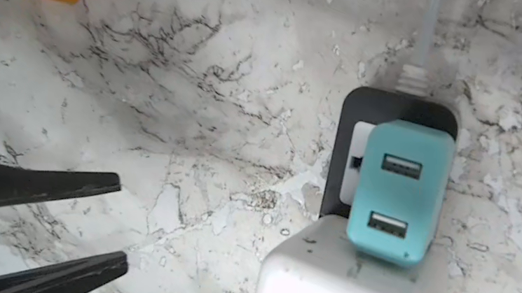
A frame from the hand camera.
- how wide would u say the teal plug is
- Looks like 2.7 centimeters.
